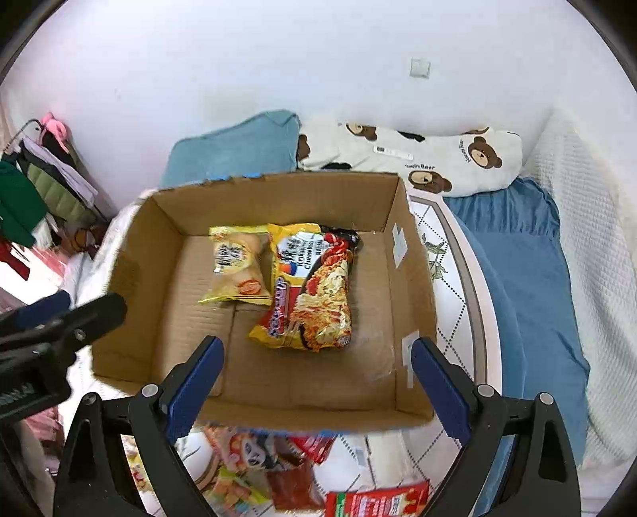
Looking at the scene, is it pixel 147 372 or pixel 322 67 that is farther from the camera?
pixel 322 67

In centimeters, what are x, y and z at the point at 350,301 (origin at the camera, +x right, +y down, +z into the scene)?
(4.0, 3.4, 28.3)

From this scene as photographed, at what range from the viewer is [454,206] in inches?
29.55

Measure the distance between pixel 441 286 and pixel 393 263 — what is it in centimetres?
7.8

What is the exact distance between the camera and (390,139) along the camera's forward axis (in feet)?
2.714

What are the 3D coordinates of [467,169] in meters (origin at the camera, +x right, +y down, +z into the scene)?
(0.556, -0.378, 0.719)

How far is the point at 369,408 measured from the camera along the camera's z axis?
22.9 cm

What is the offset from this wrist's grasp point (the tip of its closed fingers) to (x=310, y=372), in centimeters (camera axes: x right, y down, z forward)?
(-0.8, 7.2, 12.3)

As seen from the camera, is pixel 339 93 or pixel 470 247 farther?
pixel 339 93

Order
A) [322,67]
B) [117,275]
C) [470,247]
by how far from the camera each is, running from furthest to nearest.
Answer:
[322,67] → [470,247] → [117,275]

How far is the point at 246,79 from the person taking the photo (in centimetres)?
69.5

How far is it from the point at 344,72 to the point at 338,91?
0.087m

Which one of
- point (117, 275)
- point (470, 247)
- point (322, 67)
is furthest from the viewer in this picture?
point (322, 67)

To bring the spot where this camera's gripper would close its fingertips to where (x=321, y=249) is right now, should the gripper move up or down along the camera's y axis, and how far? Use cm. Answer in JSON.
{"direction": "up", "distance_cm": 6.4}

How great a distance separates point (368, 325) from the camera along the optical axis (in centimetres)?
27.2

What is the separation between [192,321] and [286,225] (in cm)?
17.8

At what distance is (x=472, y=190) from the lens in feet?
2.426

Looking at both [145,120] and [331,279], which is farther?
[145,120]

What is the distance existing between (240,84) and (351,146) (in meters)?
0.510

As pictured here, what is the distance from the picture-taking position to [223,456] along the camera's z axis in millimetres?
216

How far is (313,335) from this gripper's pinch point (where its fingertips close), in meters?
0.121

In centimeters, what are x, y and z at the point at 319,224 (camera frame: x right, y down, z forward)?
(0.4, -6.4, 31.9)

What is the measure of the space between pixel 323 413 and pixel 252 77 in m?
1.031

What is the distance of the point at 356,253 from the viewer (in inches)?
12.21

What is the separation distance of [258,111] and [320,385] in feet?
3.286

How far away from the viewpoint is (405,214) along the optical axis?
240 millimetres

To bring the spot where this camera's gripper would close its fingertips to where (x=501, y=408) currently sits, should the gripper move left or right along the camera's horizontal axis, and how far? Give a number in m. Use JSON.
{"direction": "right", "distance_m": 0.062}
